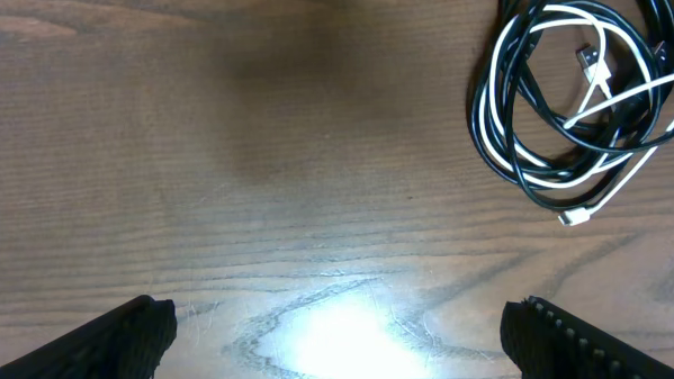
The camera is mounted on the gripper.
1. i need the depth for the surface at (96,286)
232 millimetres or so.
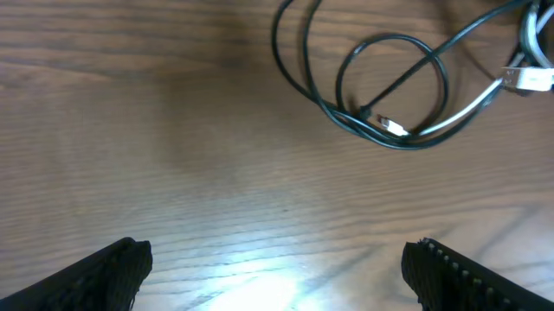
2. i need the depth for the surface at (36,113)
211 millimetres or so.
